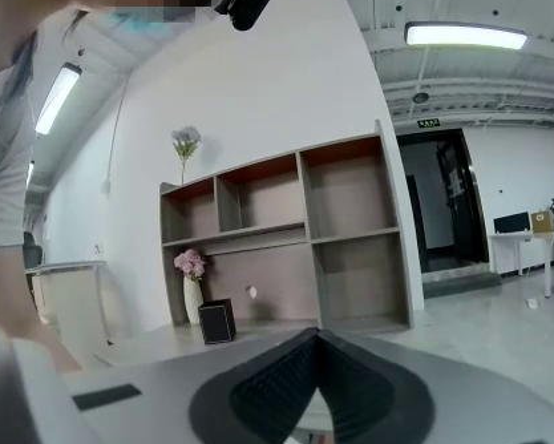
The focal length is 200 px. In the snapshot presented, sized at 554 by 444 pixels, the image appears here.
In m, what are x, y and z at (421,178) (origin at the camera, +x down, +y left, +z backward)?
(-0.870, -2.676, -3.108)

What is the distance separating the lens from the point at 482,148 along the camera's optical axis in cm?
221.6

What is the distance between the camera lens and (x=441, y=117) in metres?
2.23

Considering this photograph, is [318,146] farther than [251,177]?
No

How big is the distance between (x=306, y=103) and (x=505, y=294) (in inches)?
122.61

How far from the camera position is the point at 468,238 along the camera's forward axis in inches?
94.60

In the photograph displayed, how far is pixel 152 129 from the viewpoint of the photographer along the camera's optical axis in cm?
120.5

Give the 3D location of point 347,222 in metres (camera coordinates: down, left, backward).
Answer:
(0.001, -0.232, -0.637)

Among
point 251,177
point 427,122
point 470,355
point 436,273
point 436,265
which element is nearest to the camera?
point 251,177

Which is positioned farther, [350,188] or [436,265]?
[436,265]

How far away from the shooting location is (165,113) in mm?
1162

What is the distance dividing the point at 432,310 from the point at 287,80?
267.9 centimetres

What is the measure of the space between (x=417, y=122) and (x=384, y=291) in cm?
281.1

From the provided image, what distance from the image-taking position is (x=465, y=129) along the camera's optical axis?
2371mm

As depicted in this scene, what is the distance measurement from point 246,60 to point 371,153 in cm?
86.2

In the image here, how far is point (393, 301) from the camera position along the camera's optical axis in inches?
21.51

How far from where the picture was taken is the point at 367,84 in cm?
66.2

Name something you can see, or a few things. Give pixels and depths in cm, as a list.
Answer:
- shelf (307,227): 55.4 cm
